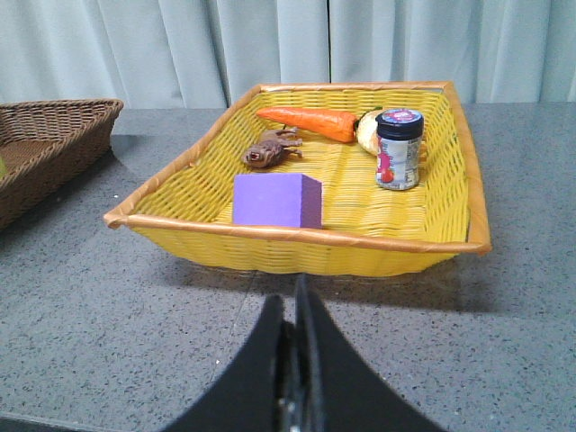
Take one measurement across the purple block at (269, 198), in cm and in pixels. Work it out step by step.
Real span: about 7.8 cm
Edge pixels: (233, 197), (322, 201)
Apparent span = sqrt((322 - 233)^2 + (201 - 197)^2) = 89 px
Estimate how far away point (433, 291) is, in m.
0.36
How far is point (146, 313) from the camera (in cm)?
36.7
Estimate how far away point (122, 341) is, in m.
0.34
